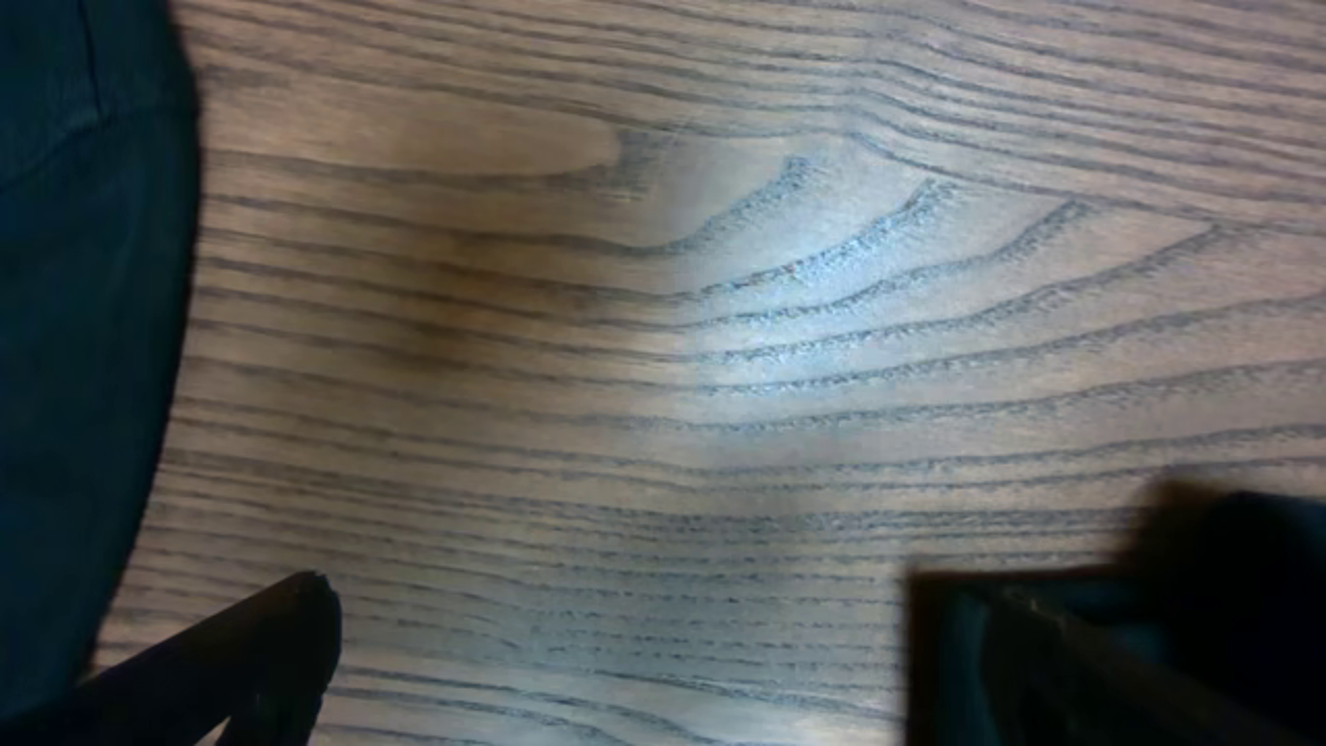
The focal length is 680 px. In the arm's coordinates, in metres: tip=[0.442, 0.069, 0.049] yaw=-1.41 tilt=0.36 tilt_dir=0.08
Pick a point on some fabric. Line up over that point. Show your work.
Fabric: pixel (98, 133)
Going straight down, the gripper lands at: (653, 502)
Gap right in the image ≈ -0.110 m
Gap up in the image ≈ 0.077 m
Image right, in the arm's axes = (cos(yaw), sin(yaw)) = (cos(-1.41), sin(-1.41)) = (0.160, -0.987)
Image up, in the arm's axes = (-sin(yaw), cos(yaw)) = (0.987, 0.160)
Move = gap right × image right + gap up × image up = -0.110 × (0.160, -0.987) + 0.077 × (0.987, 0.160) = (0.058, 0.121) m
Target = tip + move = (0.442, 0.069) + (0.058, 0.121) = (0.500, 0.190) m
Length of the move = √(0.058² + 0.121²) = 0.134 m
Already lined up (within 0.02 m)? 0.134 ≥ 0.02, so no
